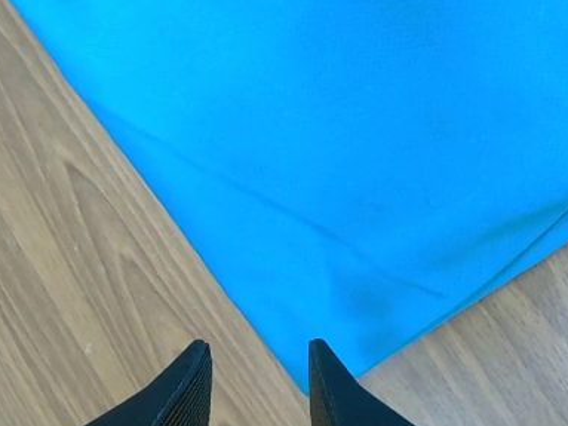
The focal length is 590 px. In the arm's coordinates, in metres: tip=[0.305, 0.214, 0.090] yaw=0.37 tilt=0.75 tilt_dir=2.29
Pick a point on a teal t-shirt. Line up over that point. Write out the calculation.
Teal t-shirt: at (395, 140)
Where the gripper would land: (326, 294)
Error right in the image ~ 0.024 m
Error up in the image ~ 0.055 m
Image right, in the arm's axes = (cos(yaw), sin(yaw)) = (cos(0.37), sin(0.37)) = (0.932, 0.362)
Image up, in the arm's axes = (-sin(yaw), cos(yaw)) = (-0.362, 0.932)
Move = error right * image right + error up * image up = 0.024 * (0.932, 0.362) + 0.055 * (-0.362, 0.932) = (0.002, 0.060) m
New position = tip + move = (0.305, 0.214) + (0.002, 0.060) = (0.307, 0.274) m
Length of the move = sqrt(0.002**2 + 0.060**2) = 0.060 m
Lined up to begin with (within 0.02 m)? 0.060 >= 0.02, so no
